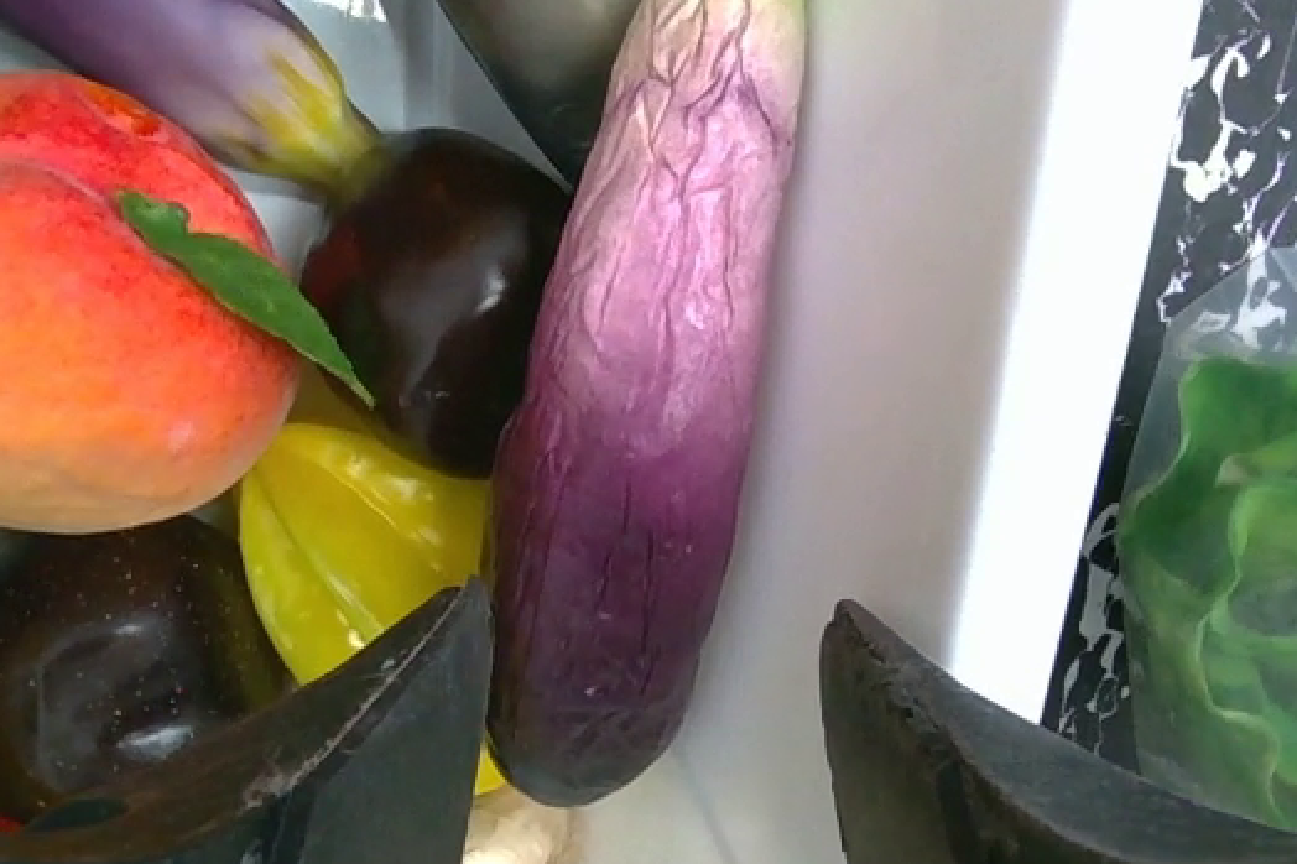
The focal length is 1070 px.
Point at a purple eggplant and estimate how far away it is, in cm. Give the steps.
Position in the image: (620, 464)
Endpoints: (541, 315), (761, 354)
Span in the image = sqrt((761 - 541)^2 + (354 - 315)^2) = 223 px
Actual span: about 3.4 cm
Distance from the camera = focal length * actual span / span in the image = 1070 * 3.4 / 223 = 16.3 cm
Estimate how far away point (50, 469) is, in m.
0.158
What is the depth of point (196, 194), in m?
0.173
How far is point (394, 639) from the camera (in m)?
0.121
